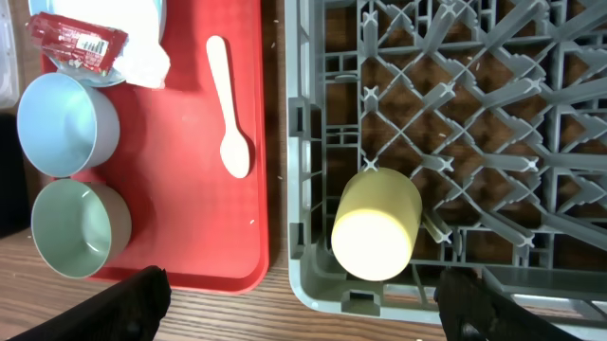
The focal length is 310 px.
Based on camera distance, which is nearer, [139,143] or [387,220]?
[387,220]

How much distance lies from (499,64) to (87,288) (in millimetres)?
561

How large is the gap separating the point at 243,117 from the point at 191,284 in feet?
0.678

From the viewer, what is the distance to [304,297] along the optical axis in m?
0.240

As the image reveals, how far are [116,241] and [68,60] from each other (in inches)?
8.34

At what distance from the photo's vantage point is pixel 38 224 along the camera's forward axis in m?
0.366

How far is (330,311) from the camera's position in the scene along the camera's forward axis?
23.7cm

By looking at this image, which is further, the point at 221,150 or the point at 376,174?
the point at 221,150

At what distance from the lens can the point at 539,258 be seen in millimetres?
277

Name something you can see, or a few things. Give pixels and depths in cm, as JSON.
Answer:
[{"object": "red tray", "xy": [190, 218], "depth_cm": 37.0}, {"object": "grey rack", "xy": [318, 291], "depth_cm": 25.0}, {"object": "pale blue bowl", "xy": [65, 112], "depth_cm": 38.9}, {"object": "yellow cup", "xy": [374, 225], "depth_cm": 20.1}, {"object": "white spoon", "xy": [229, 108], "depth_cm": 34.1}, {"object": "mint-green bowl", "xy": [82, 227], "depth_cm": 40.3}]

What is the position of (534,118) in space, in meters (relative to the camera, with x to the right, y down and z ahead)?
(0.208, -0.045, 0.271)

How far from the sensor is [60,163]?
38.2 cm

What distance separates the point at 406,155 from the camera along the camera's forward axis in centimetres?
30.6

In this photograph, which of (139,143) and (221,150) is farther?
(139,143)

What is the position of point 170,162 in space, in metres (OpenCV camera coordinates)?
(-0.157, -0.009, 0.371)

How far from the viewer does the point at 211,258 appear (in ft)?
1.204

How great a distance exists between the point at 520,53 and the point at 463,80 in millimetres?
50

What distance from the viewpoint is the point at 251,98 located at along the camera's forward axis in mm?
340
